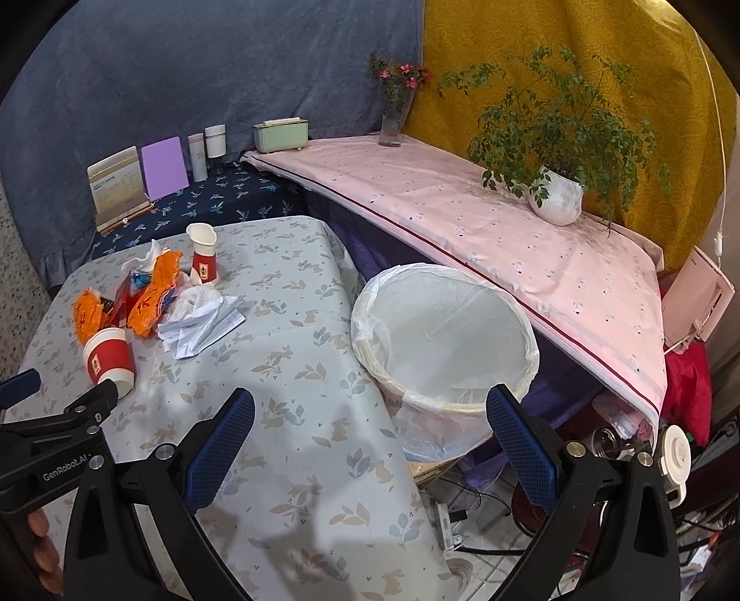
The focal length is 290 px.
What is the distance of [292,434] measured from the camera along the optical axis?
0.811 ft

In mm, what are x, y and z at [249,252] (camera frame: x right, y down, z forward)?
(-212, -101, 460)

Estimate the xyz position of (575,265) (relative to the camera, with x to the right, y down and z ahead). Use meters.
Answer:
(0.421, -0.094, 0.479)

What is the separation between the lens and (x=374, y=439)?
251 millimetres

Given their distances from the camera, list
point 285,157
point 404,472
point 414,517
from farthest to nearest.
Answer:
point 285,157, point 404,472, point 414,517

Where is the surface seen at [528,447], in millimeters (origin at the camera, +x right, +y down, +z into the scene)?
(49, 42, 72)

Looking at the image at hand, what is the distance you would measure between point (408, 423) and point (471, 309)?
233mm

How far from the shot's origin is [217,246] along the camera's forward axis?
0.471m

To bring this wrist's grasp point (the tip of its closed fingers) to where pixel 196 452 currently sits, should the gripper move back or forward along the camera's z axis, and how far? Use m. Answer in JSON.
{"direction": "back", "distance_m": 0.063}

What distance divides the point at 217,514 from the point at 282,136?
41.53 inches

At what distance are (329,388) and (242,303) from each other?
184mm

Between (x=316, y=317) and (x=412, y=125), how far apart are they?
3.823ft

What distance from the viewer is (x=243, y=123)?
853mm

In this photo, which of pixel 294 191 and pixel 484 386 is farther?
pixel 294 191

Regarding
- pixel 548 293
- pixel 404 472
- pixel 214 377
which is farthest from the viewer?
pixel 548 293

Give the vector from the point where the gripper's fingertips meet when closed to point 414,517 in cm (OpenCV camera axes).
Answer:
(3.6, 14.1, 6.9)

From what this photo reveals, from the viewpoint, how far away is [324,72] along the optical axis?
0.858 meters

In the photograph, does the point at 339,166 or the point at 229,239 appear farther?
the point at 339,166

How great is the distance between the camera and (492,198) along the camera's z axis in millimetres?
688

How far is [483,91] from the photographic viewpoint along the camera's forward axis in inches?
29.81

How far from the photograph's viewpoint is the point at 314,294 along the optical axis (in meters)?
0.392

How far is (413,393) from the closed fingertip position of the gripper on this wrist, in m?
0.158

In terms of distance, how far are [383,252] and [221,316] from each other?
54.5cm

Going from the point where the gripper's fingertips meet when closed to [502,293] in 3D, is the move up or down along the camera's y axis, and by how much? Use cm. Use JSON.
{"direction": "up", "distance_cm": 6.3}

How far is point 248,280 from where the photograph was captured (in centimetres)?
40.6

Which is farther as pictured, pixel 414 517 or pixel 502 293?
pixel 502 293

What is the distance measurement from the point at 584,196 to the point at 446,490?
3.579 ft
